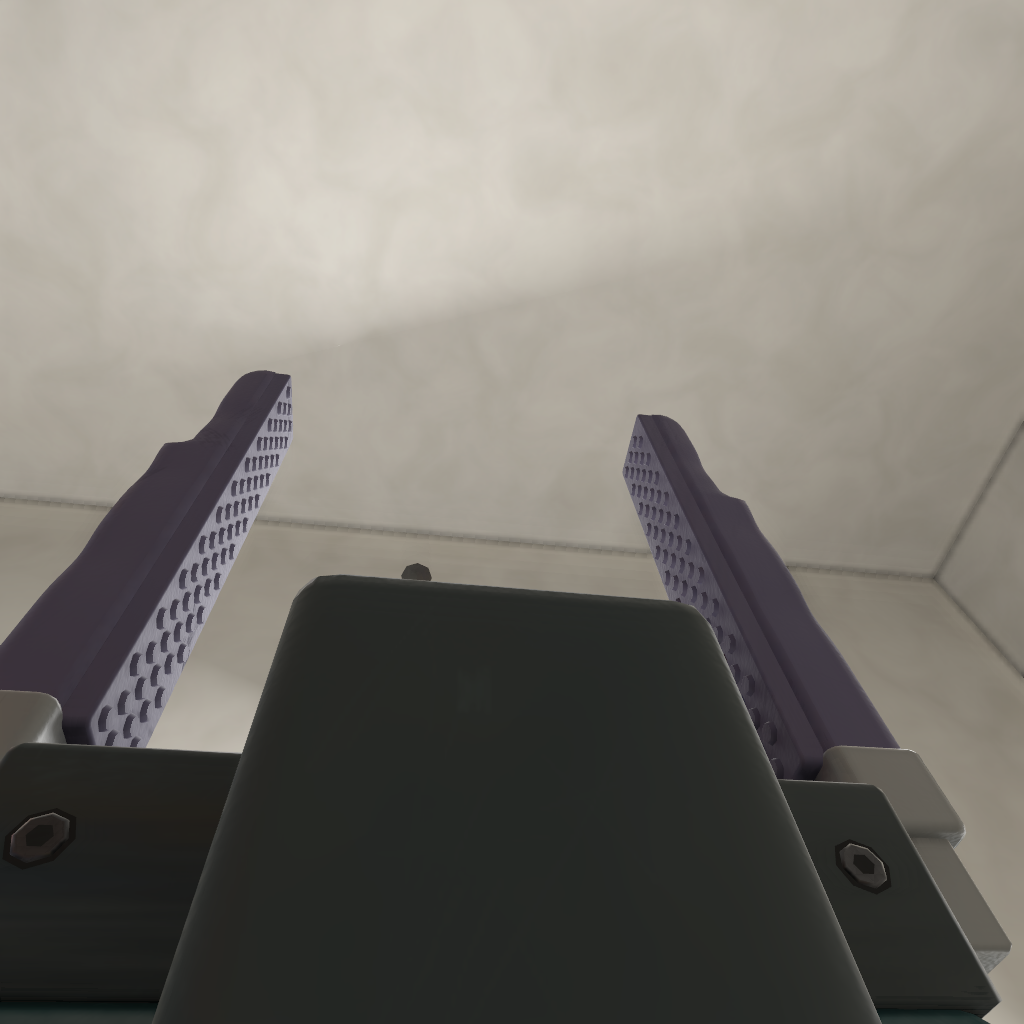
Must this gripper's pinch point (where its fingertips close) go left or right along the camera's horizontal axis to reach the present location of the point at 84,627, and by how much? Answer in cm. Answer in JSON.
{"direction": "left", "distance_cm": 4.1}

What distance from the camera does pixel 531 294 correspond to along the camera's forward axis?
2866 millimetres

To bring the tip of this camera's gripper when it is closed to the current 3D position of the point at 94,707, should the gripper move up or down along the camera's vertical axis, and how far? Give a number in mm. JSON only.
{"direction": "down", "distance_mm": 42}

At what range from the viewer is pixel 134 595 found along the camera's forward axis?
91mm

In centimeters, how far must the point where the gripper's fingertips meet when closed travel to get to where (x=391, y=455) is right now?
312.7

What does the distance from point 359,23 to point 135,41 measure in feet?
2.512

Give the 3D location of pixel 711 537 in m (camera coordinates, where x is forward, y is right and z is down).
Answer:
(0.124, 0.036, 0.005)

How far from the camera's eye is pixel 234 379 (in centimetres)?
300.6

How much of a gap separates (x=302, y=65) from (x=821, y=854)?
2.936 m

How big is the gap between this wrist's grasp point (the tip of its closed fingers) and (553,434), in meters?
3.071

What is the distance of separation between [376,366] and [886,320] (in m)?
2.217

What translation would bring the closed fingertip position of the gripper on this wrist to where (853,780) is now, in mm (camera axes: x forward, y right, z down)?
(-87, 51, 52)

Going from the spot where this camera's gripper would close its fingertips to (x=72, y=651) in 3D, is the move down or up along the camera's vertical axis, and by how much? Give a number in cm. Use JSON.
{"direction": "down", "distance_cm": 3.7}

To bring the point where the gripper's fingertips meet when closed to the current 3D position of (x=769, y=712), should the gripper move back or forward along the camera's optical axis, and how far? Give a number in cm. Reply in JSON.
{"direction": "back", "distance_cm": 7.5}

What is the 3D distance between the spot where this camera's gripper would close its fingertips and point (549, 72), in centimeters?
276.0

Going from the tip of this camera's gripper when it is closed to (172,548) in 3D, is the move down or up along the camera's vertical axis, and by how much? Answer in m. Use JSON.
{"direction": "down", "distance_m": 0.026}

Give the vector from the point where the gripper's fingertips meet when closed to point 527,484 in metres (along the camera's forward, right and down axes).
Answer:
(3.183, 0.086, -0.112)

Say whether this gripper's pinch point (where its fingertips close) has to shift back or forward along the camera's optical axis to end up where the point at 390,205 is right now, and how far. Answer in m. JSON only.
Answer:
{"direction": "forward", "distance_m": 2.496}

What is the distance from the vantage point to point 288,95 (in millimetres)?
2457

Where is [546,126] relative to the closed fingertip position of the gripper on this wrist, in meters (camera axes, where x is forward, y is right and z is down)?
(2.376, 0.138, -1.397)
